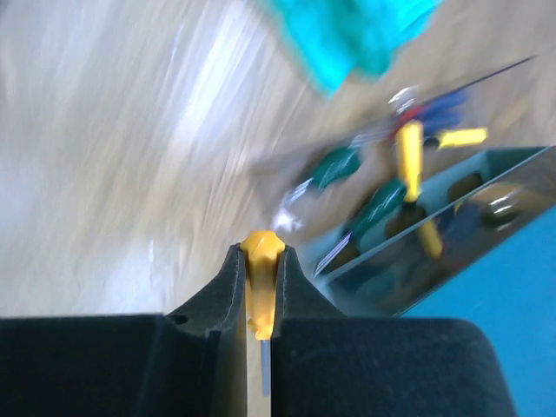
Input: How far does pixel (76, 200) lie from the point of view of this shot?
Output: Seen from the camera, pixel (76, 200) lies at a depth of 265 millimetres.
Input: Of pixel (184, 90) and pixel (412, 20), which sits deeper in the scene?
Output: Between pixel (184, 90) and pixel (412, 20), the greater distance from the camera belongs to pixel (412, 20).
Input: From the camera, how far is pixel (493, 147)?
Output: In camera coordinates, pixel (493, 147) has a depth of 451 millimetres.
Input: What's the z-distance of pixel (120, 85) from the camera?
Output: The distance between the lens and pixel (120, 85) is 267 millimetres.
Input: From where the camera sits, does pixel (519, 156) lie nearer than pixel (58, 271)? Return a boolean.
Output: False
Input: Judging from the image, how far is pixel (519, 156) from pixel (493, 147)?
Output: Pixel (493, 147) lies at a distance from pixel (519, 156) of about 37 millimetres.
